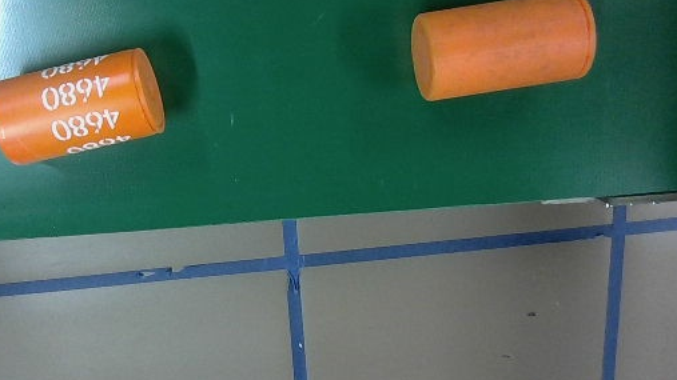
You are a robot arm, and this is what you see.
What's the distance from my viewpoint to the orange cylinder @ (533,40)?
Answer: 312mm
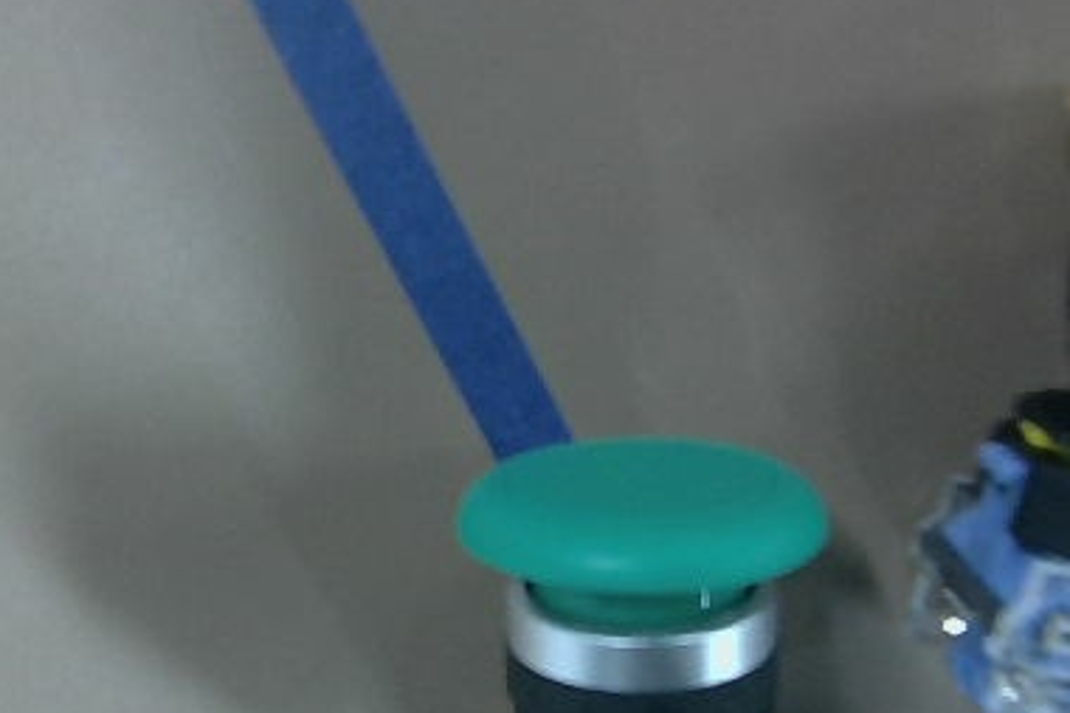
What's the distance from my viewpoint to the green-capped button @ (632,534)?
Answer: 135mm
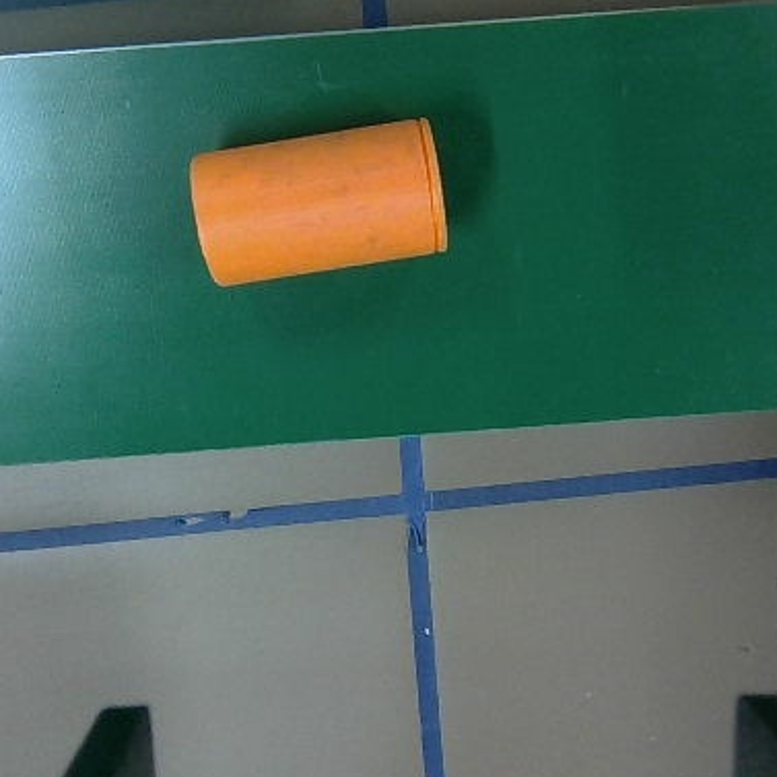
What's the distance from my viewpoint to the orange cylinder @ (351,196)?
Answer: 316mm
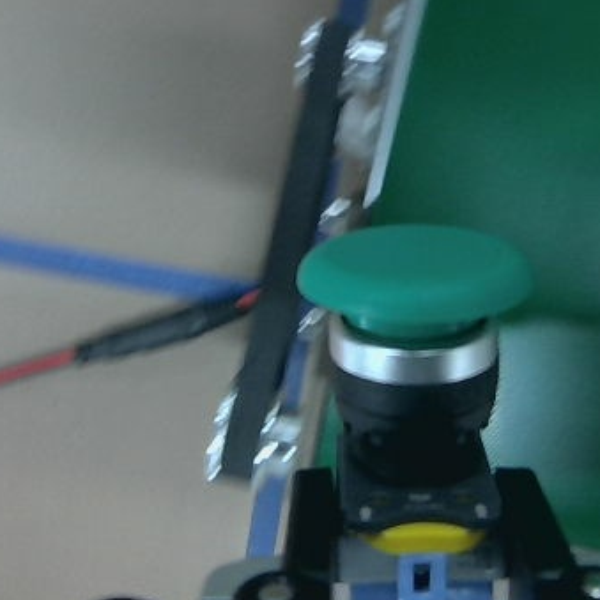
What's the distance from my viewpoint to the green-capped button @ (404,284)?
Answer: 140mm
